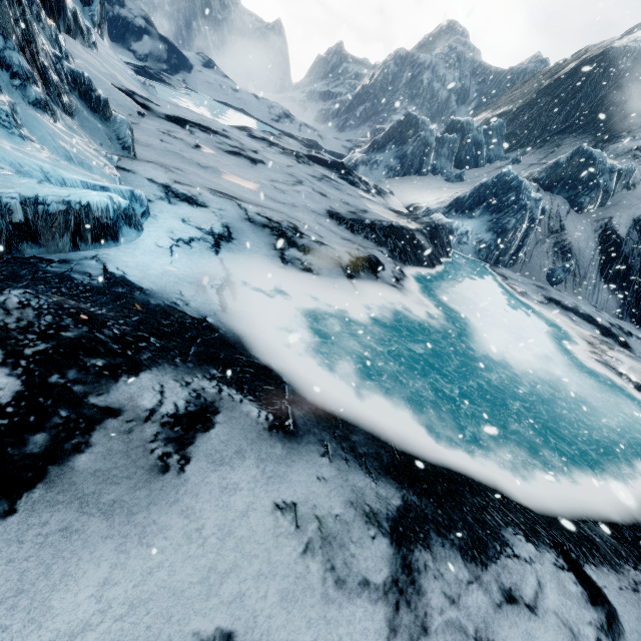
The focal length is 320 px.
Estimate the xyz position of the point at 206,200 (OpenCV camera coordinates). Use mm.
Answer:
(-2912, -3066, 8211)

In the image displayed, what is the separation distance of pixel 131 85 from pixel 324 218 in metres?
13.4

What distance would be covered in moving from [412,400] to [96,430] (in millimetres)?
4863

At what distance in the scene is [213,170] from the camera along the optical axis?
1158 centimetres

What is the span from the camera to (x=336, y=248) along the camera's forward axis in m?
9.70

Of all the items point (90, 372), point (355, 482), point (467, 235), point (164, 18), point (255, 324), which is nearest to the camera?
point (90, 372)

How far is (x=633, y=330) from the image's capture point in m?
22.5

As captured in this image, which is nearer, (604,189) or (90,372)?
(90,372)

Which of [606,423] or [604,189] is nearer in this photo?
[606,423]

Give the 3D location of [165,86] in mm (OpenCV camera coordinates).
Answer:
(-14771, -22324, 30594)

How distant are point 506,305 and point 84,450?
17.0 m

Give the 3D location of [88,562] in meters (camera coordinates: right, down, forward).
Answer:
(-1.46, 1.52, 2.02)

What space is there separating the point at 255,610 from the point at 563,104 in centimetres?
5276

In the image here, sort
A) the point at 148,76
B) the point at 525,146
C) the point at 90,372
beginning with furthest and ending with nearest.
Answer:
the point at 525,146 → the point at 148,76 → the point at 90,372

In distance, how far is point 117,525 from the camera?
2213 mm

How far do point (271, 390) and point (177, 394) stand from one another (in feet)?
4.08

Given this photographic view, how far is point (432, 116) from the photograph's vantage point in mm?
67062

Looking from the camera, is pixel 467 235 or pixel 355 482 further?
pixel 467 235

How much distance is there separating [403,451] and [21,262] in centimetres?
552

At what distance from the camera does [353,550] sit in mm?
2744

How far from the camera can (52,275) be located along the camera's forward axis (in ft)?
12.4

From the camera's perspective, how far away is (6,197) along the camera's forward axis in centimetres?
400

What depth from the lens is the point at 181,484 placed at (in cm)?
258
